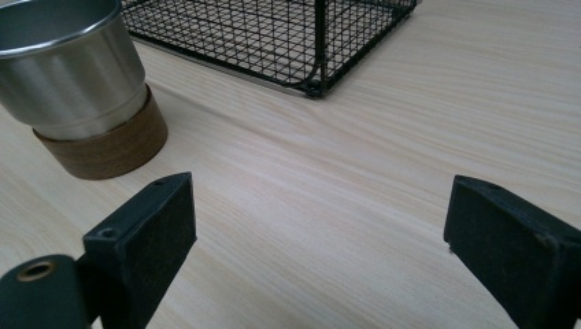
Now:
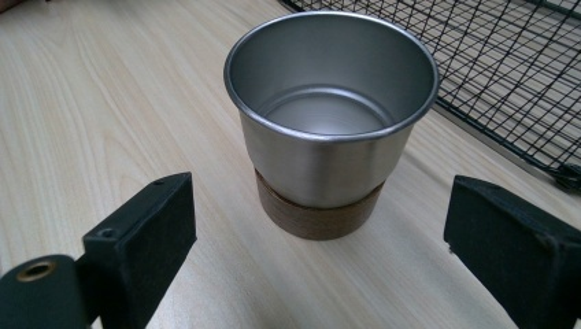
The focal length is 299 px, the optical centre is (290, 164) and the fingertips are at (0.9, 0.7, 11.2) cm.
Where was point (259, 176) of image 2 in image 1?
[38, 134]
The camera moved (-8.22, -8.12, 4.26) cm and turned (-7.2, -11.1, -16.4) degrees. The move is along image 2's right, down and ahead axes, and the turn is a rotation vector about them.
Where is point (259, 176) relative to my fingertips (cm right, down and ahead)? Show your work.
Same point in image 1: (38, 134)
Lens distortion: small
Without the rotation = (38, 134) rotated by (7.2, 11.1, 16.4) degrees = (138, 46)
Disparity in y = 46 - 176 = -130 px
Pixels from centre = 46 - 164 = -118 px
Depth = (focal length * move down - pixels from centre * move ahead) / disparity = (299 * (-8.12) - (-118) * 4.26) / (-130) = (-2427.88 - (-502.68)) / (-130) = -1925.2 / (-130) = 14.8 cm
Right of the camera = (x - centre x) * depth / focal length = (259 - 290) * 14.8 / 299 = -1.5 cm
Down from the camera = (y - centre y) * depth / focal length = (176 - 164) * 14.8 / 299 = 0.6 cm
Offset = (right, down, depth) - fingertips = (-1.5, 0.6, 14.8) - (0.9, 0.7, 11.2) = (-2.4, -0.1, 3.6) cm
If I closed now, would that point be between the fingertips? no
